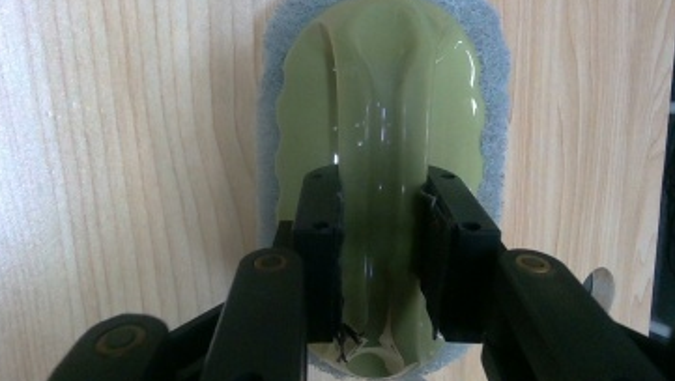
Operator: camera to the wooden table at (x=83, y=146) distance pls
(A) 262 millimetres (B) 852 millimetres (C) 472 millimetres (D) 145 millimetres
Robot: D
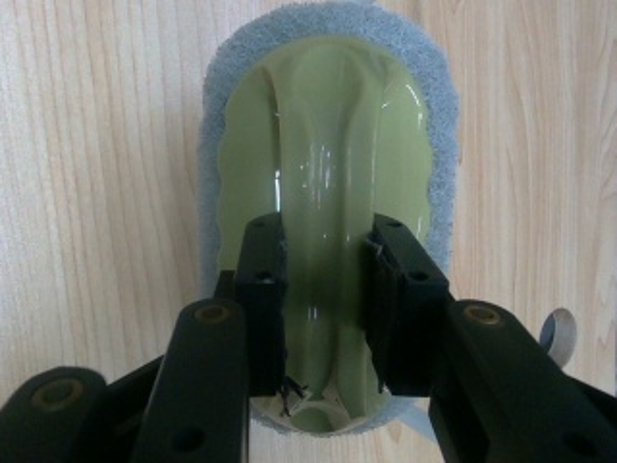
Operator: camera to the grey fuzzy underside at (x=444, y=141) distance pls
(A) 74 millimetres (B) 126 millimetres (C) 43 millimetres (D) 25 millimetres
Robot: B
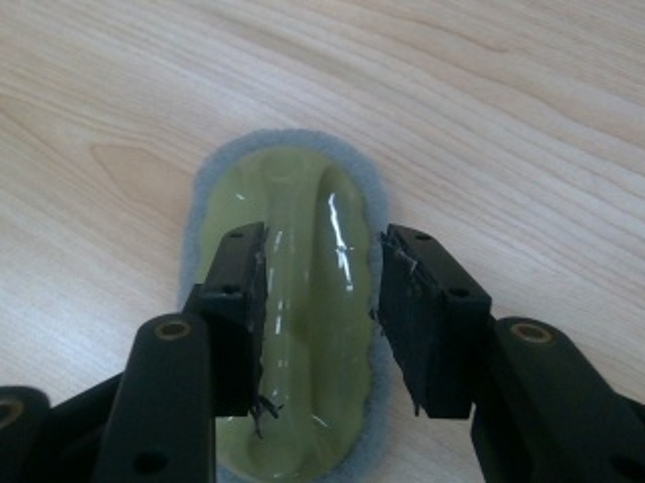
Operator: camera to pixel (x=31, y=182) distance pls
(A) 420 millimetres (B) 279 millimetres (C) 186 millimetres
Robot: C
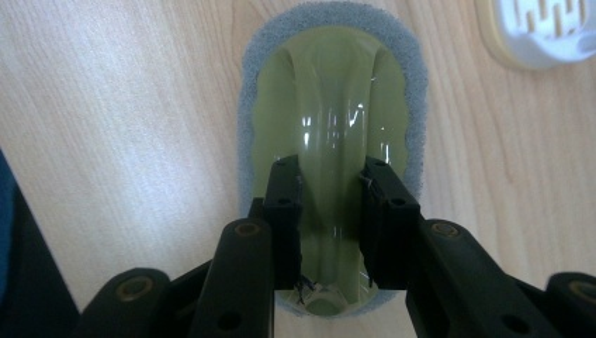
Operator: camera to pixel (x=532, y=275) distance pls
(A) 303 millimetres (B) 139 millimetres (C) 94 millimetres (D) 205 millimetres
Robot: D
